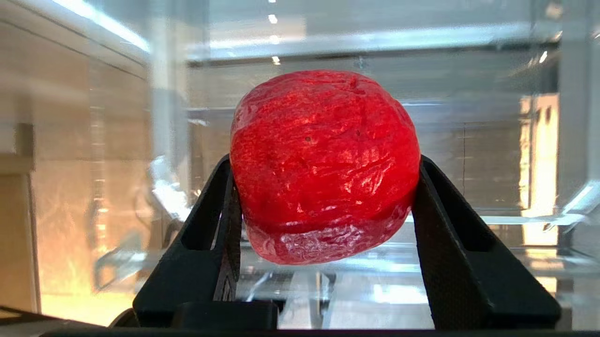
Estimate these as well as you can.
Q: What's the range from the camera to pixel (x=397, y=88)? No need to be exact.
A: 40 centimeters
